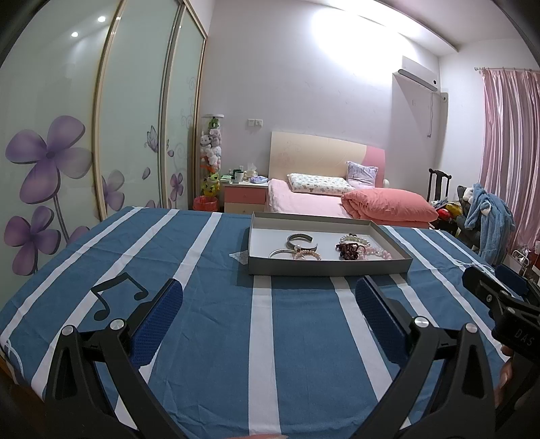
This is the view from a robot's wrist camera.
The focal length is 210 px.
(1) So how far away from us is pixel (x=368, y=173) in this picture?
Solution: That's 222 cm.
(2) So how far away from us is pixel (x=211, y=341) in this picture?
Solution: That's 20 cm.
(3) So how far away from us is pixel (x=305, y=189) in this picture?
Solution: That's 195 cm.
